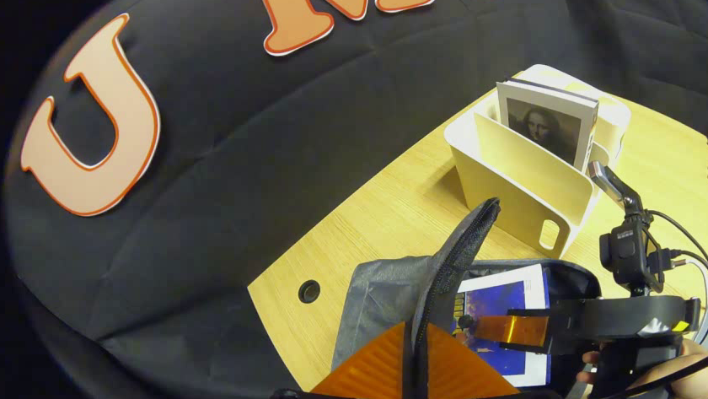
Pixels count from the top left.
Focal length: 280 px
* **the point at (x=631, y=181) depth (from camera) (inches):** 13.3
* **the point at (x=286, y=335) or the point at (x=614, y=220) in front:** point at (x=614, y=220)
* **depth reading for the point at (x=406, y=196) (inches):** 22.5
